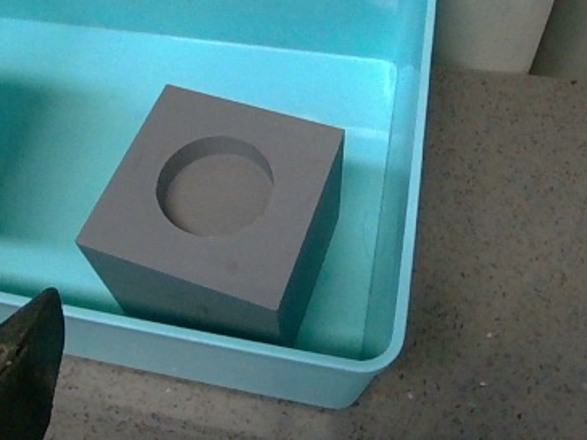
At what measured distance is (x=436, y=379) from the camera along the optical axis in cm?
31.5

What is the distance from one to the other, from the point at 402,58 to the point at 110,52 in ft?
0.64

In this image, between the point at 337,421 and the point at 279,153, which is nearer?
the point at 279,153

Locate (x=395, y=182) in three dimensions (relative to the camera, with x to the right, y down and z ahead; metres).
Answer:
(0.048, -0.018, 0.305)

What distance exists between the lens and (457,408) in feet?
1.01

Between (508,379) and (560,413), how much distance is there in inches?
1.00

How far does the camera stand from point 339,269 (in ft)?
1.12

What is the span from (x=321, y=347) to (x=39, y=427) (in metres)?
0.24

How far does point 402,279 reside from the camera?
22.8 centimetres

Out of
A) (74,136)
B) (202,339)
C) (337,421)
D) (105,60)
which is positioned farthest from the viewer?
(105,60)

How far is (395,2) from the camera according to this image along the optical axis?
0.37 m

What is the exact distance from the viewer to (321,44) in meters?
0.41

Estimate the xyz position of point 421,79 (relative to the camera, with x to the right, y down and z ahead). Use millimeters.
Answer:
(55, -61, 275)

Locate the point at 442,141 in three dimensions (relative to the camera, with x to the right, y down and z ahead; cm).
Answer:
(8.8, -4.7, 38.3)

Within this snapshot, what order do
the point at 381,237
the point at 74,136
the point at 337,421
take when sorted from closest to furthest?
the point at 337,421, the point at 381,237, the point at 74,136

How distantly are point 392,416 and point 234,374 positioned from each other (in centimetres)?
8.3

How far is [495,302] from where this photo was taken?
0.33m

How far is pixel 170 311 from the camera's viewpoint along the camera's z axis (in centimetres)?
29.0

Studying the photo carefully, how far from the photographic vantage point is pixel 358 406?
30.9cm

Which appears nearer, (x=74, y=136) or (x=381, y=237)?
(x=381, y=237)

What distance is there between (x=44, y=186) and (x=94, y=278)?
0.234ft

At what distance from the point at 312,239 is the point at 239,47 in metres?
0.19
